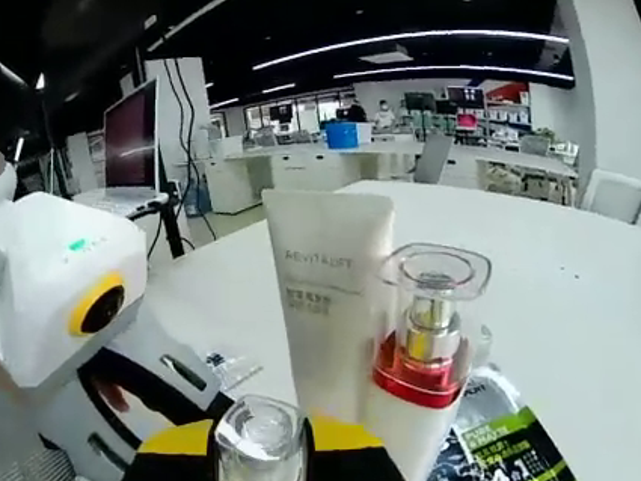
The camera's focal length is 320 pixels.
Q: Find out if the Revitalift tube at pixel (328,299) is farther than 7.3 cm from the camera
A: yep
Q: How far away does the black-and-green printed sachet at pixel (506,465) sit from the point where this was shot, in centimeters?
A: approximately 15.8 cm
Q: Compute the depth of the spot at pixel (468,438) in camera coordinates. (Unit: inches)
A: approximately 7.4 in
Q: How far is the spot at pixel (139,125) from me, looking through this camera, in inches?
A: approximately 21.3 in
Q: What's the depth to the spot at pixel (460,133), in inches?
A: approximately 167.2 in
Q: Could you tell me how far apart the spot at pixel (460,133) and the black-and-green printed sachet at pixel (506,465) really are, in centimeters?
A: approximately 487.6 cm
